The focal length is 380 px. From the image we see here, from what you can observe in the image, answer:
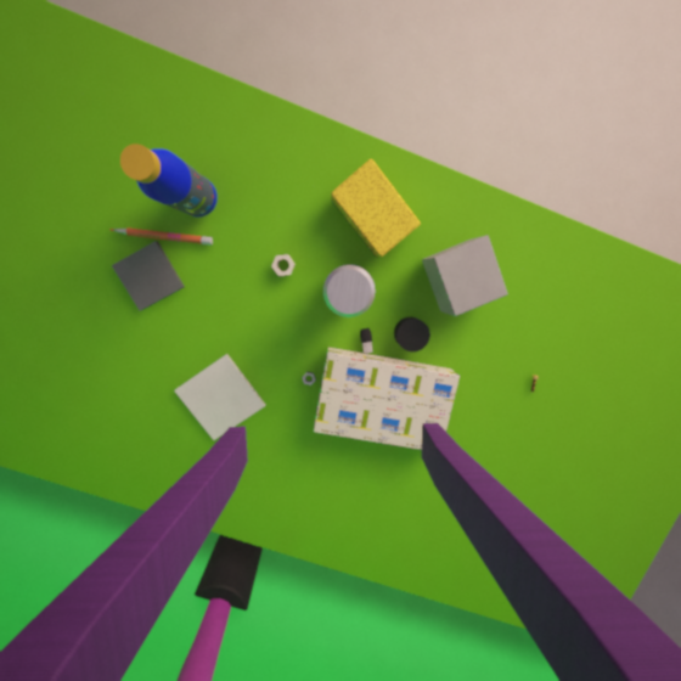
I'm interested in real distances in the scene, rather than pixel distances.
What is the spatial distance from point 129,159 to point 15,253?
0.957ft

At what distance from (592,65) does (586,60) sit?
0.073 feet

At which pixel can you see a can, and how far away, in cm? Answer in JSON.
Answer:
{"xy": [349, 291], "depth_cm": 38.6}

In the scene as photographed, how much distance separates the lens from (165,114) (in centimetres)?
47.5

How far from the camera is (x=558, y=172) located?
1.111 meters

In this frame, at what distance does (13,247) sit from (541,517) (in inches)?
33.13

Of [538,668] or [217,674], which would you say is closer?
[217,674]

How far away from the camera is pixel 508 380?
54.6 cm

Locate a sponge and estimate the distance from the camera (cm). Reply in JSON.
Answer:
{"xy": [373, 209], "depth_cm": 46.3}

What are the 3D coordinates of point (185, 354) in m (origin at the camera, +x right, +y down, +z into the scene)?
(-0.215, 0.019, 0.528)

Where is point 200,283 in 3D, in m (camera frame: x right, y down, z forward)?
(-0.189, -0.076, 0.512)

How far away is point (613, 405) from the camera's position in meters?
0.557

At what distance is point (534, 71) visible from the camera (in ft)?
3.487

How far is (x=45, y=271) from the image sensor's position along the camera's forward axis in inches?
19.86

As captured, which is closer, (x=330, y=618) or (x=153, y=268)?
(x=153, y=268)

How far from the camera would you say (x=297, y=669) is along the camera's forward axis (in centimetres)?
52.4

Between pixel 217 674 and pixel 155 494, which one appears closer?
pixel 217 674

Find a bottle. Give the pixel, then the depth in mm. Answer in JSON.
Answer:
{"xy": [169, 180], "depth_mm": 370}

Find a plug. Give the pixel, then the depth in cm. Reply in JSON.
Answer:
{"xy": [366, 339], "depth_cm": 51.7}

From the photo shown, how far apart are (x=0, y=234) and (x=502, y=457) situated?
2.482ft

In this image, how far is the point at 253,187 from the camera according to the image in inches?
19.40

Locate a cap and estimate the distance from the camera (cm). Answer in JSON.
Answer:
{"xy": [411, 333], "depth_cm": 50.4}

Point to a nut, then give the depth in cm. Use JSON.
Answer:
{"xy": [276, 265], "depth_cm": 49.8}
